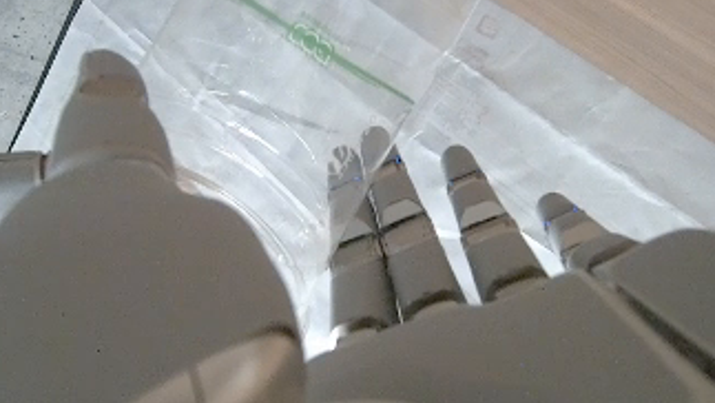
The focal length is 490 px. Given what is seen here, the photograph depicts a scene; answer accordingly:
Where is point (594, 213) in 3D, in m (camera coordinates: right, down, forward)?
(0.244, 0.011, 0.512)

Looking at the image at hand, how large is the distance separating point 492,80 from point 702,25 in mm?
258

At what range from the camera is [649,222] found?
49.4 centimetres

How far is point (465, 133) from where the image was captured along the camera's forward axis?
22.20 inches

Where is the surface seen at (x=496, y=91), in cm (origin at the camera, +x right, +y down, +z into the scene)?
(15.7, -11.4, 55.4)

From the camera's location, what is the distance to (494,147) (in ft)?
1.810

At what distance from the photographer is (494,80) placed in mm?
555

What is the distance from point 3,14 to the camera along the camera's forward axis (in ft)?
2.739

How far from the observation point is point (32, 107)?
0.876 metres

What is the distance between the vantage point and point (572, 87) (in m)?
0.525

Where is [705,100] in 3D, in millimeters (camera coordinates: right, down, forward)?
(284, -76, 404)

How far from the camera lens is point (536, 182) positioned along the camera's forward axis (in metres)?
0.533

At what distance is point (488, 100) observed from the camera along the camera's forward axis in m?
0.557
